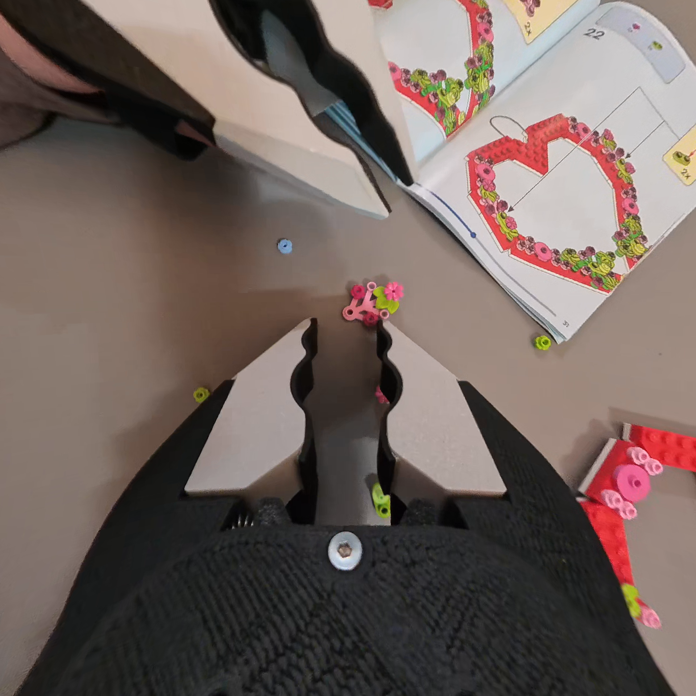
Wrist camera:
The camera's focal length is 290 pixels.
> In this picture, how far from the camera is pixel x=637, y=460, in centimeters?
13.5 cm from the camera.
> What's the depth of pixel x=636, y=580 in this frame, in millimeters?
The depth is 144 mm.
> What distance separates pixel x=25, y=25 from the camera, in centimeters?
Roughly 6.8 cm.
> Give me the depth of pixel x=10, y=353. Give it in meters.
0.152 m, roughly.
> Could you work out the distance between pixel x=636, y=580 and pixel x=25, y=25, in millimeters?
It's about 298 mm.
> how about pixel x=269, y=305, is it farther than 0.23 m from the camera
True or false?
false
